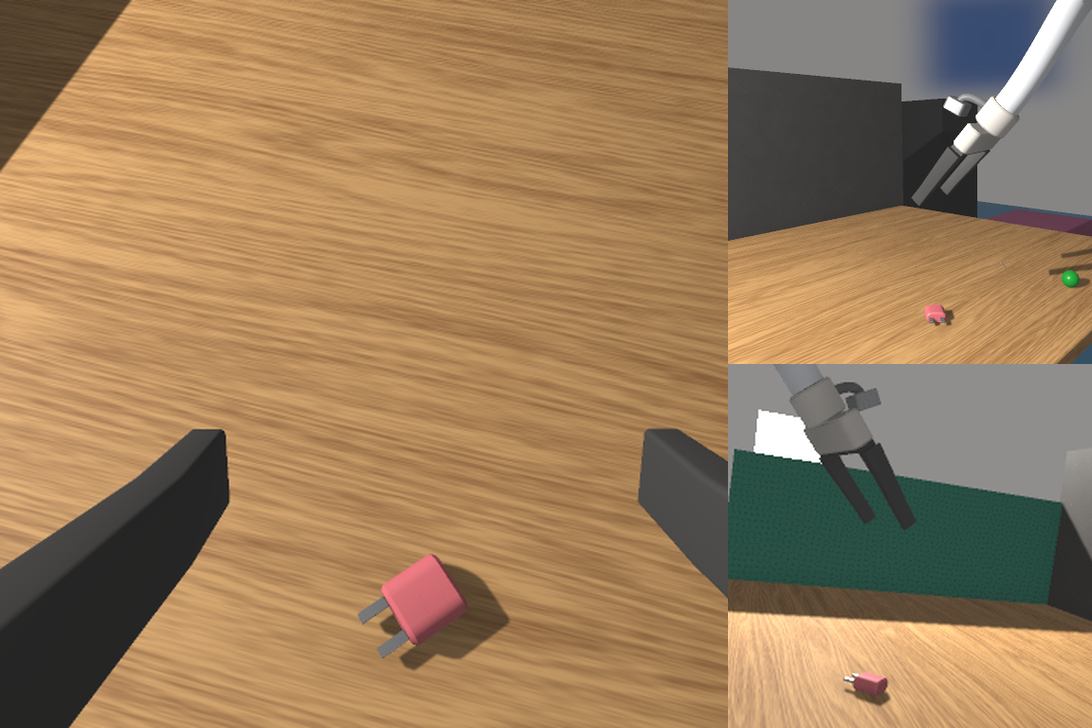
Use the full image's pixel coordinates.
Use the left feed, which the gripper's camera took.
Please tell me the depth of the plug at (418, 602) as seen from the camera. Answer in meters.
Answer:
0.355
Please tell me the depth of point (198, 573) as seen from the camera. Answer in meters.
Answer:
0.388
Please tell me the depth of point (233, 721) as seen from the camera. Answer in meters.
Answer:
0.349
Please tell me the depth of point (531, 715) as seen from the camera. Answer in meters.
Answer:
0.345
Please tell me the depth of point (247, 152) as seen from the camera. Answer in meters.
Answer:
0.567
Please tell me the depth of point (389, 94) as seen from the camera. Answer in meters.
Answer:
0.602
